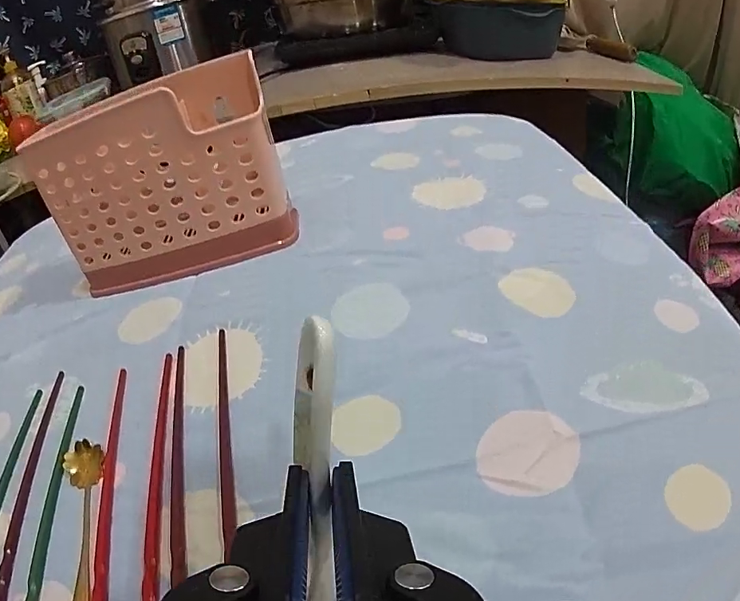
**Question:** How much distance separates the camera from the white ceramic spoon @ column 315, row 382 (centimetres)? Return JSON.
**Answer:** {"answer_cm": 10.5}

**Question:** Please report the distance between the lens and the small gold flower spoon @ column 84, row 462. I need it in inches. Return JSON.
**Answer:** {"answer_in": 8.8}

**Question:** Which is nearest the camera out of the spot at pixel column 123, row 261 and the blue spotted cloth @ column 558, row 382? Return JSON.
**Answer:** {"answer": "blue spotted cloth @ column 558, row 382"}

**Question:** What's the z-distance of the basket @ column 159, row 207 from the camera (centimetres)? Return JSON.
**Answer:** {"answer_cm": 33.5}

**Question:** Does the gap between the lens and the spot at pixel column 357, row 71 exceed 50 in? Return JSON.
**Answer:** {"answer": false}

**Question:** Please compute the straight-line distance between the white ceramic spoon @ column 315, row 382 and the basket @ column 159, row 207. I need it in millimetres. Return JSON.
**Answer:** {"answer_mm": 283}

